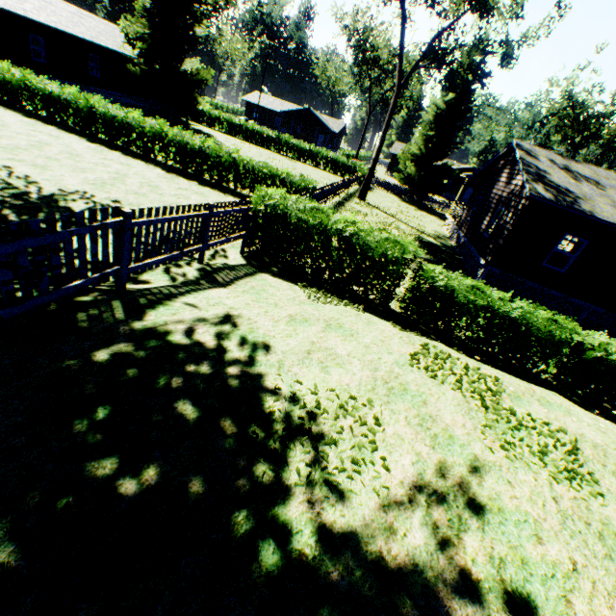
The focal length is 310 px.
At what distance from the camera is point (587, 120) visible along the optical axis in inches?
1724

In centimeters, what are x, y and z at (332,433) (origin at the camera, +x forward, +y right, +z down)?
(342, 27, 139)

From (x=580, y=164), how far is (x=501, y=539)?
815 inches

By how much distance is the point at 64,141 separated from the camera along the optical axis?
49.0 feet

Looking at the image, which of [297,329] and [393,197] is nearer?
[297,329]

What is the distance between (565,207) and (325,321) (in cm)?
1227

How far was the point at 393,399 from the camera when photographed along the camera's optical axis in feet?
13.9

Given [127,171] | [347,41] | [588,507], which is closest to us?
[588,507]

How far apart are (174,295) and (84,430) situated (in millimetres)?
3007

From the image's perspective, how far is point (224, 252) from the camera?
973 centimetres

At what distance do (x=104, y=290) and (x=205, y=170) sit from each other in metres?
13.2

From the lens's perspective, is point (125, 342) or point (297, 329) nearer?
point (125, 342)

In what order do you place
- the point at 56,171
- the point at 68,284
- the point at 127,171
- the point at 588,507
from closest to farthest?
the point at 588,507
the point at 68,284
the point at 56,171
the point at 127,171

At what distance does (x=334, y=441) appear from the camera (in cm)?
327

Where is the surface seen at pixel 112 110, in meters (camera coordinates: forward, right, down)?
(16.45, -10.46, -10.57)

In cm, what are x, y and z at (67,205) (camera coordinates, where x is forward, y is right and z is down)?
(926, -722, -308)

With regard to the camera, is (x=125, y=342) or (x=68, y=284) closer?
(x=125, y=342)

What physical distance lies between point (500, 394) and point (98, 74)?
1572 inches

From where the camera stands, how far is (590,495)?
351cm

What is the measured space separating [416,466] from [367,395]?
1.12 meters

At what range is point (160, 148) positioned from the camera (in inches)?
652

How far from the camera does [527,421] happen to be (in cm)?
455

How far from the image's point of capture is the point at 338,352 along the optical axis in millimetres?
5145
